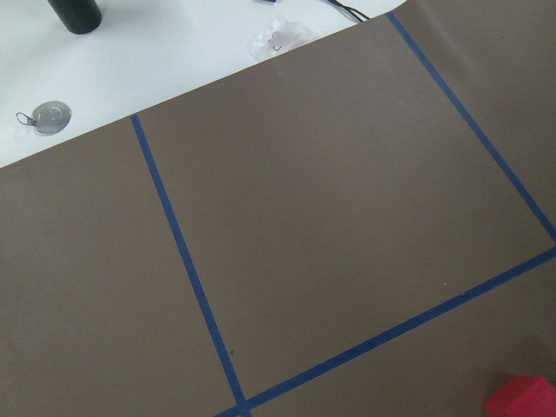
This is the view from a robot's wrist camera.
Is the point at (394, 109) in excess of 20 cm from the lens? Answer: yes
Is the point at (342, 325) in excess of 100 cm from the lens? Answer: no
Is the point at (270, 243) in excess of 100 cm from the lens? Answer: no
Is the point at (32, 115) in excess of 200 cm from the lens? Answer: no
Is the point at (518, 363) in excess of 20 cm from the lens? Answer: yes
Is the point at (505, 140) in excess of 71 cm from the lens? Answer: no
